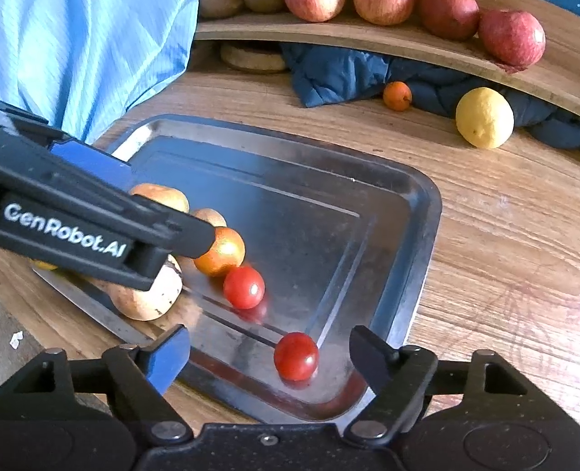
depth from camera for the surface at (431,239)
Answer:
0.209 m
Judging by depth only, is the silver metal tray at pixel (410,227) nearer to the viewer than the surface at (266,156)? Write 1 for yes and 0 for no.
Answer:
1
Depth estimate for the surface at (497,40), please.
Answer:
0.235 m
